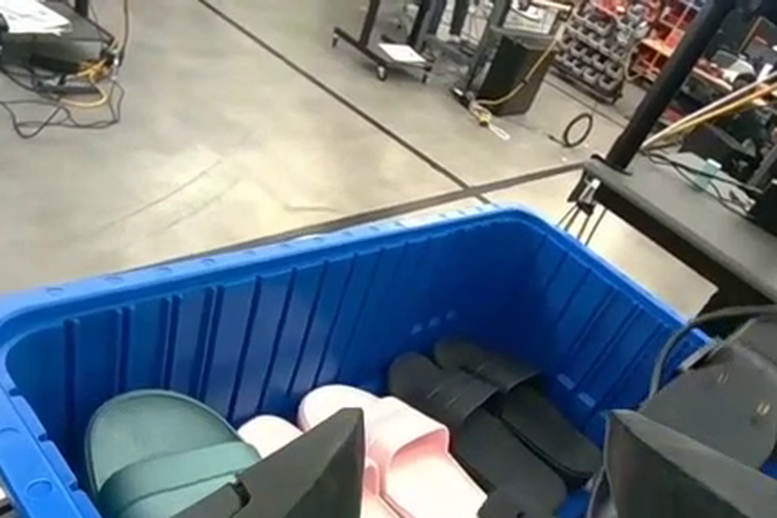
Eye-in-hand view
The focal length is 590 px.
> Are the gripper fingertips closer than 61 cm to the dark green slide @ (x=160, y=460)?
Yes
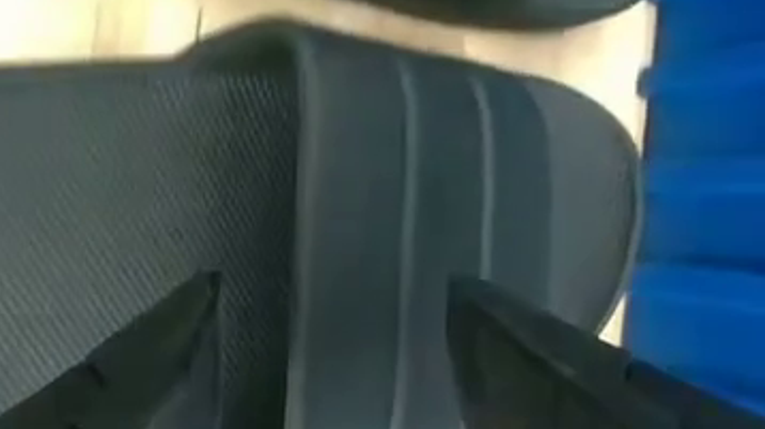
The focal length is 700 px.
> Are the gripper fingertips closer than 4 cm to the black rubber slide @ (x=37, y=231)?
No
